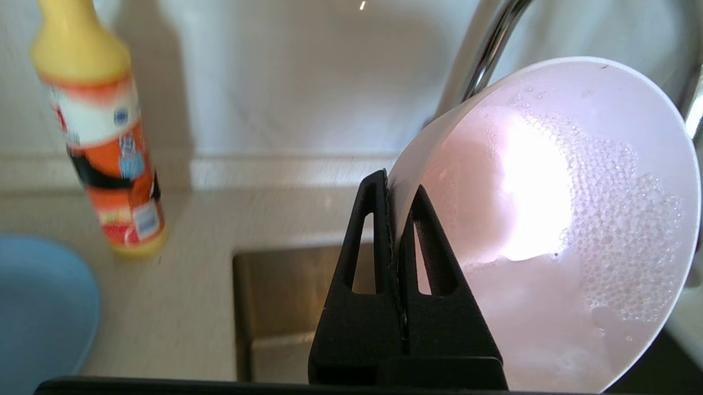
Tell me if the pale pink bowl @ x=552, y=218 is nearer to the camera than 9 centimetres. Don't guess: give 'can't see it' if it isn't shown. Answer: no
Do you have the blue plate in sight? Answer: yes
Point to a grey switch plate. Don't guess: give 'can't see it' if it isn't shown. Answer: can't see it
